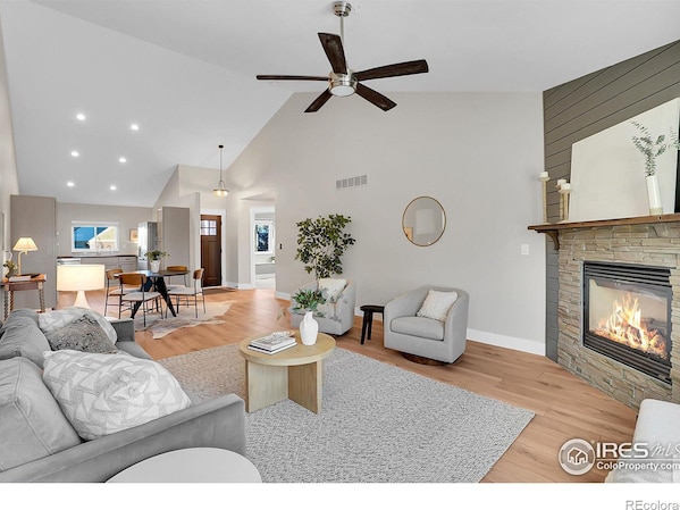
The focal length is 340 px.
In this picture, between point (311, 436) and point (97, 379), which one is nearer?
point (97, 379)

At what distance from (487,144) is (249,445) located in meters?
3.93

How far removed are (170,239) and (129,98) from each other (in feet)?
10.6

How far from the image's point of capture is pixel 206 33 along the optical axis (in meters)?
3.76

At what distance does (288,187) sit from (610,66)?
17.0 ft

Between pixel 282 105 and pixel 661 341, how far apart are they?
22.1 feet

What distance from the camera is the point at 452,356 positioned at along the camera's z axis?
3.32m

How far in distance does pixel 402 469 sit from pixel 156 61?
6.18 meters

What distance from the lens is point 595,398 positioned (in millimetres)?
2756

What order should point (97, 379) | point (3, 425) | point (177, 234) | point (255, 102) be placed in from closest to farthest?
1. point (3, 425)
2. point (97, 379)
3. point (255, 102)
4. point (177, 234)

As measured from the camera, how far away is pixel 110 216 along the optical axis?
1028cm

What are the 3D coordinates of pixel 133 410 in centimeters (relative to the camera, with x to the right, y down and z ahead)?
(-73, 55, 121)

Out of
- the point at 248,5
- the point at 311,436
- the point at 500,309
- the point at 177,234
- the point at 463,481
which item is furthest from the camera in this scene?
the point at 177,234

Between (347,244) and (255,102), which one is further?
(255,102)

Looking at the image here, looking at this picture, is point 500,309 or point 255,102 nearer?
point 500,309

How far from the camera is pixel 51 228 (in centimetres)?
655

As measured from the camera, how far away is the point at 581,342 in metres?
3.17

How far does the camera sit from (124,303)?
6.59 m

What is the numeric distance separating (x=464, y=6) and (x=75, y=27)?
487 cm

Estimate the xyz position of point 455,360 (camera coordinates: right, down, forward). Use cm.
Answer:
(117, 106, 348)

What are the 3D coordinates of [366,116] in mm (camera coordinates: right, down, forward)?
(405, -2163, 5374)

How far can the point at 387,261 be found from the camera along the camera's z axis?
518cm

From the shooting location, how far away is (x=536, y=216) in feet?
12.5
